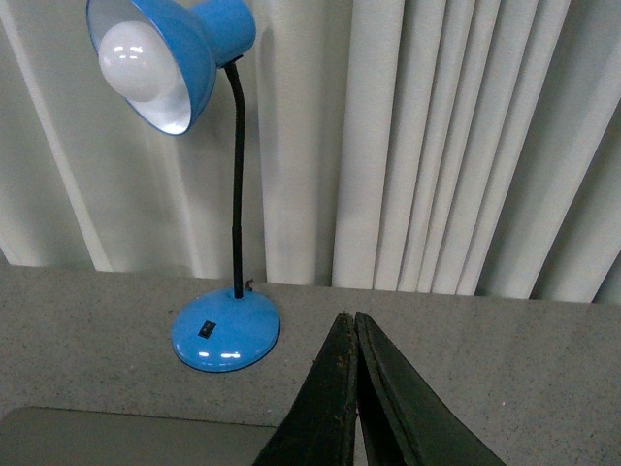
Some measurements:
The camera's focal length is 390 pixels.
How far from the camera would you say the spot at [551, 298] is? 23.2 inches
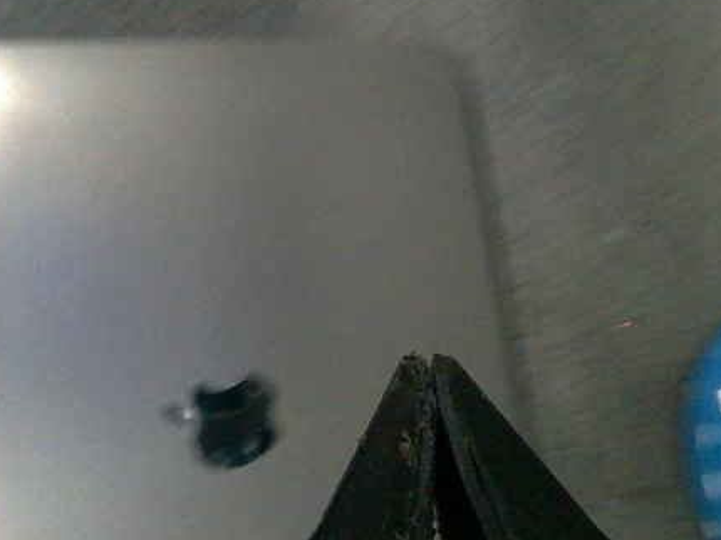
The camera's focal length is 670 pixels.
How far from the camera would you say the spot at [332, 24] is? 12.7 inches
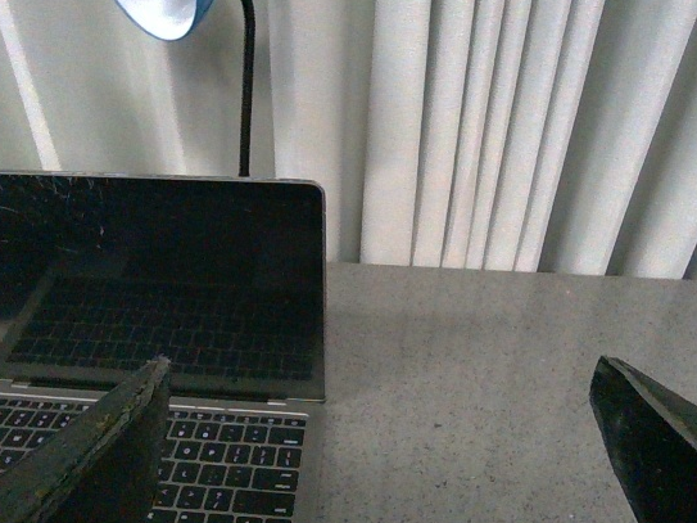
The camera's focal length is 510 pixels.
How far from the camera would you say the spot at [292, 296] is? 13.6 inches
